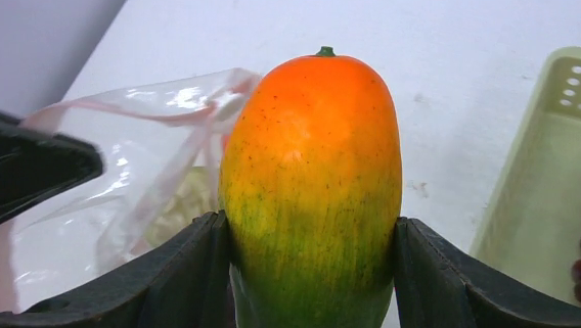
pixel 436,213 depth from viewpoint:
40.4 centimeters
est. distance pixel 137,79 to the mango at pixel 314,152:
54.8 centimeters
distant one of pixel 489,14, the mango at pixel 314,152:
pixel 489,14
pixel 339,143 depth value:
12.3 centimeters
nearer of pixel 571,59 and pixel 282,98:
pixel 282,98
d(pixel 436,213, pixel 339,143):
31.1 centimeters
